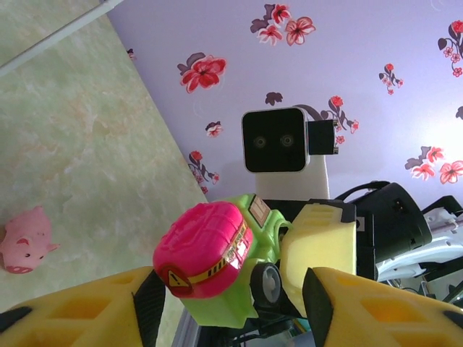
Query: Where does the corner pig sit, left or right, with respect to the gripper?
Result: Left.
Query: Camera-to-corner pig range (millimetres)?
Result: 208 mm.
